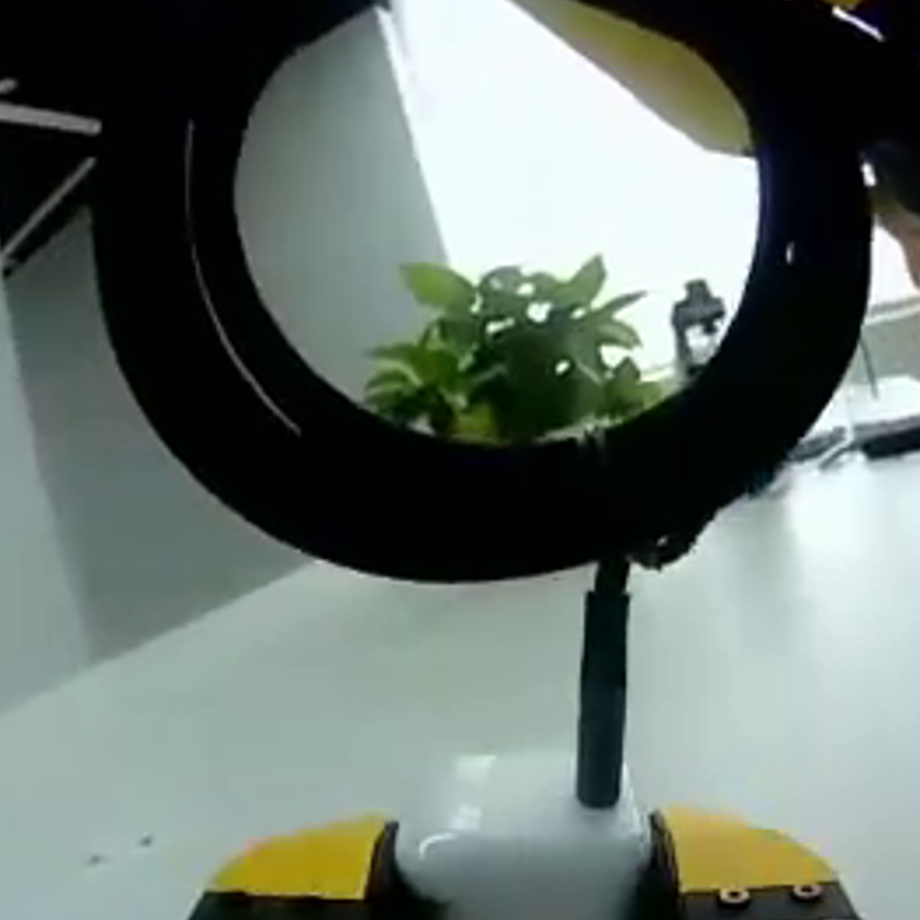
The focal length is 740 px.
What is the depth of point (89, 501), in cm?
331.4
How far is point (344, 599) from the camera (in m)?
0.89
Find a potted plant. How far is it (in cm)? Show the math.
Pixel: (519, 358)
Opposite edges: (377, 357), (636, 347)
Apparent size = sqrt((636 - 377)**2 + (357 - 347)**2) = 259 px
Real size ~ 30.8 cm
Depth = focal length * real size / apparent size = 740 * 30.8 / 259 = 88.0 cm
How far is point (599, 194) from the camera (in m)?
2.20
